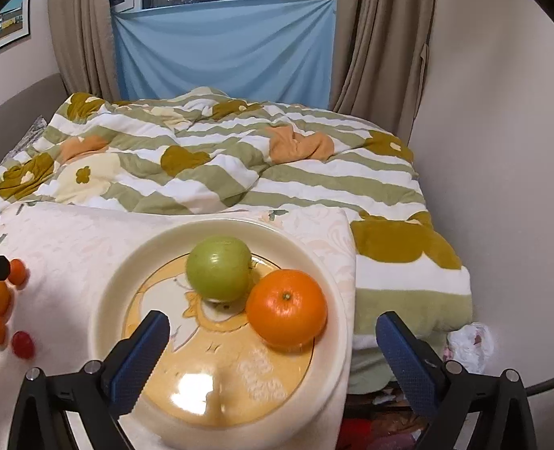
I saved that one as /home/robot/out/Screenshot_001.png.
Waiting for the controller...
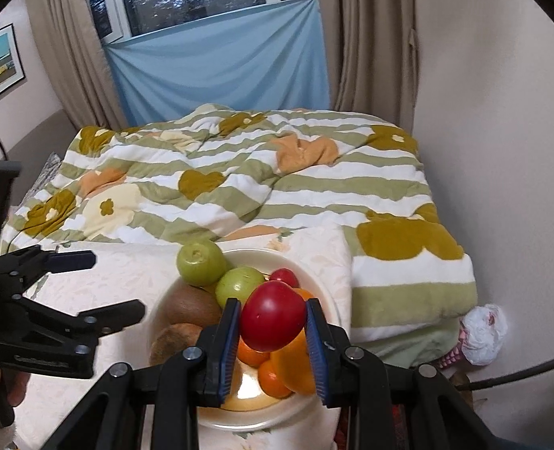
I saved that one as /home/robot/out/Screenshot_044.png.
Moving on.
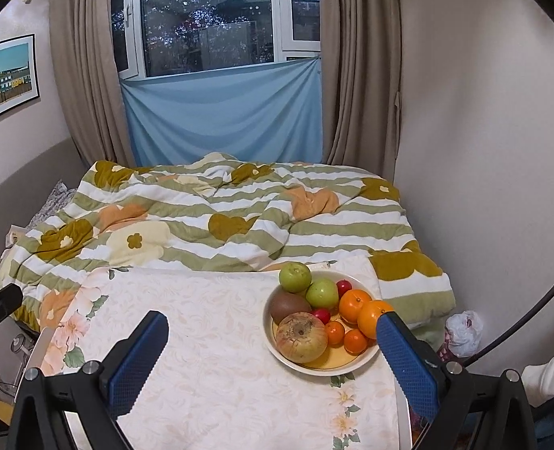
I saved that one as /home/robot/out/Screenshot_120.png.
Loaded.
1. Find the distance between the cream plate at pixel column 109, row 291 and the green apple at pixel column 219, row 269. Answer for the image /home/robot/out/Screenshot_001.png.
about 10.3 centimeters
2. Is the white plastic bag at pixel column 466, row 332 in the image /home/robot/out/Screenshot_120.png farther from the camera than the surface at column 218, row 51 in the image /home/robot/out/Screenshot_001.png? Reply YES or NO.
NO
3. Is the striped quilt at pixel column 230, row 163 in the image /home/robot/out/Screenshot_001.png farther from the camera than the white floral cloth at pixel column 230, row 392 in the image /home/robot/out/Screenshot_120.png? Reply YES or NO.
YES
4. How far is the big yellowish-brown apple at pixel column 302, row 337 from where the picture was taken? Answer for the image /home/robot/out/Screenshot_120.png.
about 29.6 centimeters
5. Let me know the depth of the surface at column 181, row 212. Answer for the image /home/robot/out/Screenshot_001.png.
about 49.8 centimeters
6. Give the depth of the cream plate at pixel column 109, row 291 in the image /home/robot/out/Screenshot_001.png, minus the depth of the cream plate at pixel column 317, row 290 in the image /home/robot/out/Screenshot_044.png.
-7.3 centimeters
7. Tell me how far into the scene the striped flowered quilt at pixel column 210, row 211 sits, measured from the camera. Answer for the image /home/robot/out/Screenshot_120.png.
about 92.6 centimeters
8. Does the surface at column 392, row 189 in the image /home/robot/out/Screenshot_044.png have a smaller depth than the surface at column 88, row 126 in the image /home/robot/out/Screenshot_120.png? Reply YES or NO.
YES
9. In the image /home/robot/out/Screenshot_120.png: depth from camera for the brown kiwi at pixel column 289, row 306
about 36.4 centimeters
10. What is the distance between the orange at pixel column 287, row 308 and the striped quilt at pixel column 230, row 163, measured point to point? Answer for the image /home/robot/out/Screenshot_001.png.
about 50.8 centimeters
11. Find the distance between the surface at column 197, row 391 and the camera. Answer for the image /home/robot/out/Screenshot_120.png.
about 28.6 centimeters
